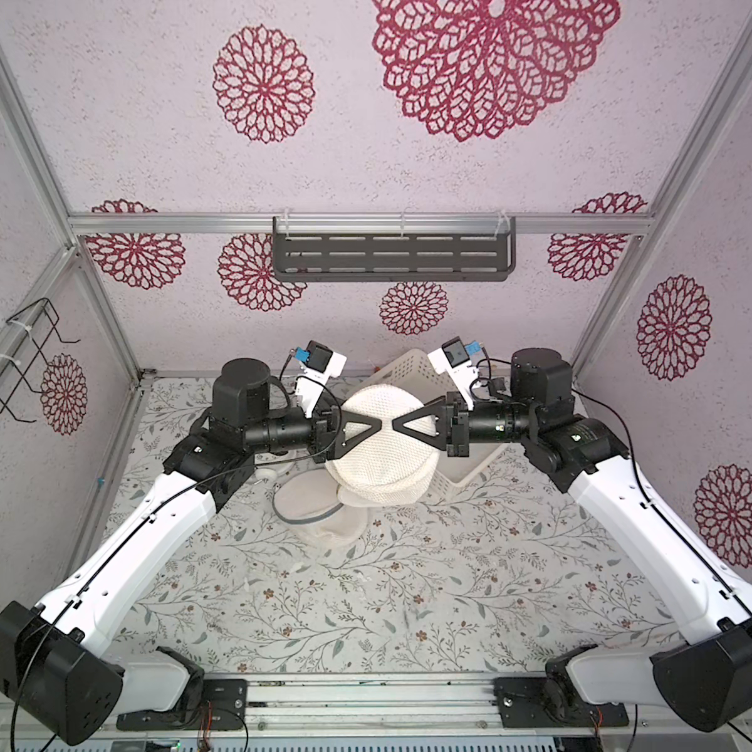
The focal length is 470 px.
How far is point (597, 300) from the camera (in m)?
1.119
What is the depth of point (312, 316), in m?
1.159
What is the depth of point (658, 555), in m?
0.450
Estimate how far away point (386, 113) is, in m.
0.819
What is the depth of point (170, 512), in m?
0.481
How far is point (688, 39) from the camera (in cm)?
74.2
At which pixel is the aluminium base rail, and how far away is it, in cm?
(426, 710), 75.6 cm
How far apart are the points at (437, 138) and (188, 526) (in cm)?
80.0
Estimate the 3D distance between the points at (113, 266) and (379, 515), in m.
0.798
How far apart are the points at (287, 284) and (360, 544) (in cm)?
60.9
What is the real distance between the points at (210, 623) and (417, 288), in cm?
84.6
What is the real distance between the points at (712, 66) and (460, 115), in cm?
40.4
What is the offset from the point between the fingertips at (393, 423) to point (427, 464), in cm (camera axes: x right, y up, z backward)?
4.8, -5.7, 0.0
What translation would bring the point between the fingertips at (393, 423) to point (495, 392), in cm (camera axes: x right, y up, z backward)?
12.4, 4.1, 5.6
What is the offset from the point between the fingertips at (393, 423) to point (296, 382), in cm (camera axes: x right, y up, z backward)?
-13.1, 5.4, 6.1
